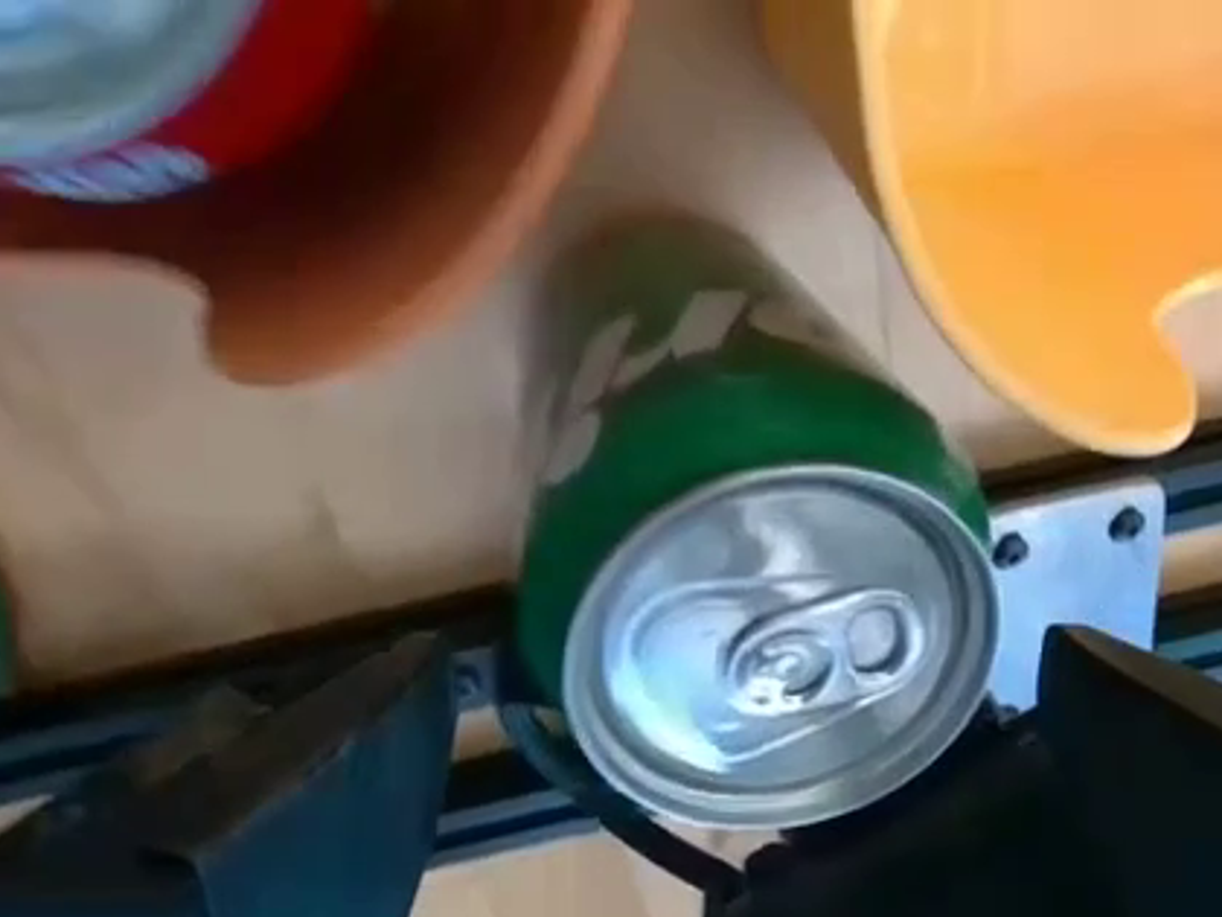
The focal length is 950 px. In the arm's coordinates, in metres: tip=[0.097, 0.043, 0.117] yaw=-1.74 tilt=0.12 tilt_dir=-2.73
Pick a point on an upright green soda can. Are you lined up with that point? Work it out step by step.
Upright green soda can: pixel (755, 630)
Going straight down, the gripper lands at: (680, 365)
Offset right in the picture ≈ 0.001 m
Offset up in the picture ≈ 0.002 m
Picture right, in the arm's axes = (cos(yaw), sin(yaw)) = (cos(-1.74), sin(-1.74)) = (-0.168, -0.986)
Picture up, in the arm's axes = (-sin(yaw), cos(yaw)) = (0.986, -0.168)
Move = offset right × picture right + offset up × picture up = 0.001 × (-0.168, -0.986) + 0.002 × (0.986, -0.168) = (0.002, -0.001) m
Goal = tip + move = (0.097, 0.043) + (0.002, -0.001) = (0.099, 0.042) m
Distance to move = √(0.002² + (-0.001)²) = 0.002 m
Lined up (within 0.02 m)? 0.002 < 0.02, so yes
